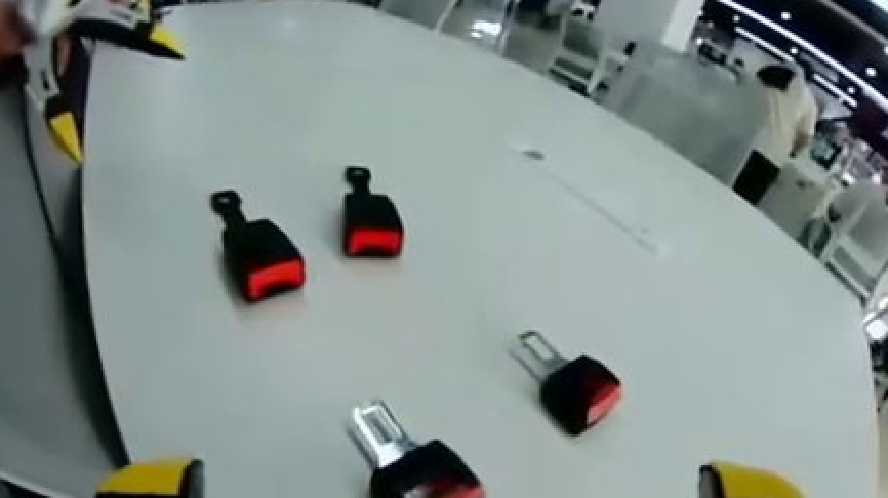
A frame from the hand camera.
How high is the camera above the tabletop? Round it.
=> The camera is at 24 cm.
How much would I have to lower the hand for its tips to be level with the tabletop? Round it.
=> The tips are 11 cm up.
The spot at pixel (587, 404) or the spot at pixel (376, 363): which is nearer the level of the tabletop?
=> It's the spot at pixel (376, 363).
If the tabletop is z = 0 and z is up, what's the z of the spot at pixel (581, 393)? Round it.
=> Its height is 3 cm.
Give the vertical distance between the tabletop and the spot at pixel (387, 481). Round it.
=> Its height is 2 cm.
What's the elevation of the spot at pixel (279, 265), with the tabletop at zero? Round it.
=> Its height is 3 cm.
